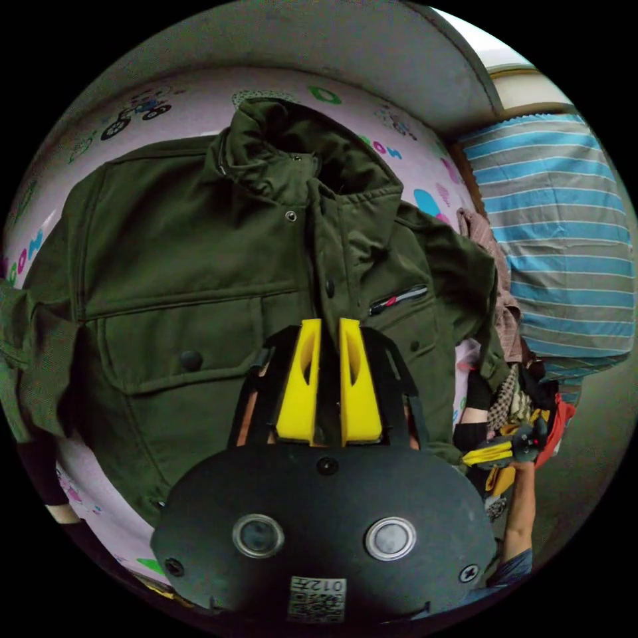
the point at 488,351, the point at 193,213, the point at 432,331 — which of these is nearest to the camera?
the point at 193,213

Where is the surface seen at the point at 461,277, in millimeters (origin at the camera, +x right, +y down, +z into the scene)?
(252, -87, 279)

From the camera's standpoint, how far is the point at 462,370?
16.21 inches

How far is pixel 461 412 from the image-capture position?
0.437 meters

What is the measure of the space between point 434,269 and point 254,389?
345 mm

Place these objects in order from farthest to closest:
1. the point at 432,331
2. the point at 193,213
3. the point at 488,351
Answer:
the point at 488,351
the point at 432,331
the point at 193,213

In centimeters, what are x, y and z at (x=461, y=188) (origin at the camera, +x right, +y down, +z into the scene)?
(57.4, -56.7, 51.7)

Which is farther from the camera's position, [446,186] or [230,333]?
[446,186]

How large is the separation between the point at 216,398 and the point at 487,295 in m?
0.454

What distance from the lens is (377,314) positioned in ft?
0.783

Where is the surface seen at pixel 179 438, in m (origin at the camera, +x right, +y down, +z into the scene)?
(-0.144, 0.113, 0.131)

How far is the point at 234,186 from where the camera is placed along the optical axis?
0.131 metres

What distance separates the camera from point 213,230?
5.60 inches

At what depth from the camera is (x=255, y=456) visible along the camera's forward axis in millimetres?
47

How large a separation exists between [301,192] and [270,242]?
63 mm

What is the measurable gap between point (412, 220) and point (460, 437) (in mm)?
571

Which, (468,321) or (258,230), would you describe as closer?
(258,230)

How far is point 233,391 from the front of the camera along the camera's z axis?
16.1cm

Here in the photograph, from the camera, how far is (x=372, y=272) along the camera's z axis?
0.233 m

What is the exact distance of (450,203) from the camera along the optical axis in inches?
16.56

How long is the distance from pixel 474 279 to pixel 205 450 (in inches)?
18.48

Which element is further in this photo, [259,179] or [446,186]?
[446,186]

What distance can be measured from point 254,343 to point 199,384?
6.6 centimetres
